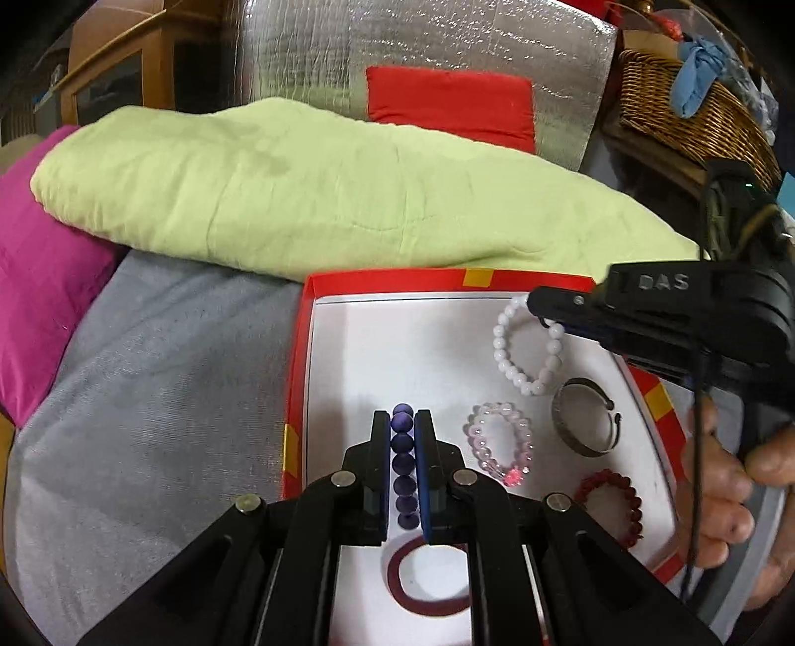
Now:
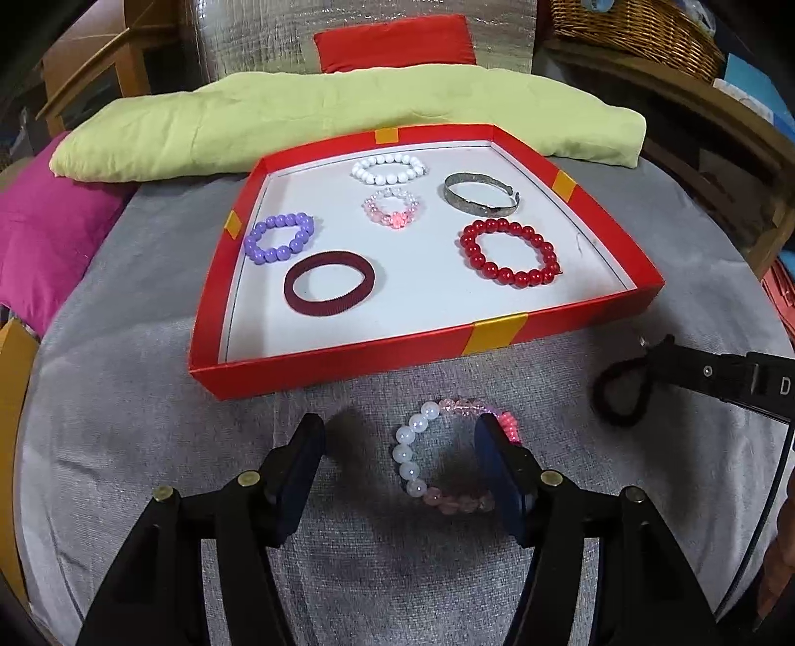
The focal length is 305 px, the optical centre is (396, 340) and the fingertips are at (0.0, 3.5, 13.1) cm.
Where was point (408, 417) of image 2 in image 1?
out of view
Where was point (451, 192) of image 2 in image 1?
[567, 425]
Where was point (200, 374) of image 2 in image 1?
out of view
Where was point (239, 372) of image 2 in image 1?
out of view
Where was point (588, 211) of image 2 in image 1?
[674, 443]
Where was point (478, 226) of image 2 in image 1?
[589, 484]
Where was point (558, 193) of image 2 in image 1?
[650, 407]
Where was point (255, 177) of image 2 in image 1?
[303, 311]
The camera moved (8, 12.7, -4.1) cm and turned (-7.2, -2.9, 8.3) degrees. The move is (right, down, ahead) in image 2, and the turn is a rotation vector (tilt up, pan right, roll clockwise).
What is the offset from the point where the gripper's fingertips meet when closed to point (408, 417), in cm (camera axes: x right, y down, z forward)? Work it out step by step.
In image 1: out of view, so can't triangulate
Estimated depth ~ 12.8 cm
Right of the camera = (x - centre x) * depth / focal length = (408 - 396) * 12.8 / 305 = 0.5 cm
Down from the camera = (y - centre y) * depth / focal length = (417 - 340) * 12.8 / 305 = 3.2 cm
Offset = (right, down, depth) - fingertips = (0.5, 3.2, 12.8) - (0.0, 3.5, 13.1) = (0.5, -0.3, -0.3) cm
Would the fingertips close on that exact spot? yes
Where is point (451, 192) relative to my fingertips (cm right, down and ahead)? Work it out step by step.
In image 1: (567, 425)
Lens distortion: too large to triangulate
Estimated depth ~ 20.9 cm
Right of the camera ~ 4.1 cm
Down from the camera ~ -11.2 cm
Offset = (right, down, depth) - fingertips = (4.1, -11.2, 20.9) - (0.0, 3.5, 13.1) = (4.1, -14.7, 7.8) cm
Would the fingertips close on that exact spot? no
